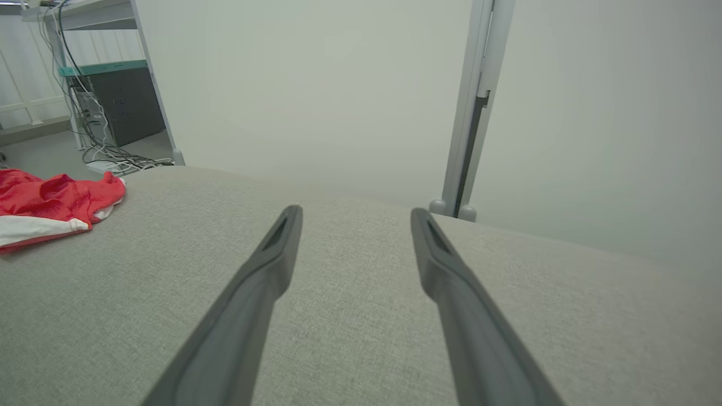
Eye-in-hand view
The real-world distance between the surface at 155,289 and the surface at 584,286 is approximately 41.5 centimeters.
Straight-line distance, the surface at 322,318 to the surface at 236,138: 80.2 centimeters.
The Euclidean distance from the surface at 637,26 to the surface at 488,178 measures 33.9 centimeters.
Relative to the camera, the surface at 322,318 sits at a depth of 22.7 centimeters.
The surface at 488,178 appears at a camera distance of 60.7 centimeters.
